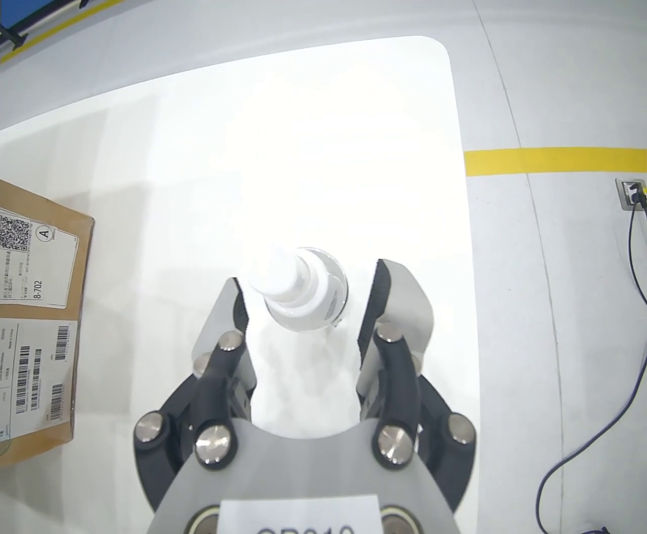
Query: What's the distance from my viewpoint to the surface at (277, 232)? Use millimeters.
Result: 217 mm
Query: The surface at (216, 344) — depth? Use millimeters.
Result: 88 mm
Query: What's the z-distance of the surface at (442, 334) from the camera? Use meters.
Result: 0.183 m
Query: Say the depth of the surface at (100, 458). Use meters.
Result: 0.210 m
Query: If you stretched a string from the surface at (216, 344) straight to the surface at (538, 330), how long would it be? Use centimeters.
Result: 90.5 cm
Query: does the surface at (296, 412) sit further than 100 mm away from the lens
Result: yes
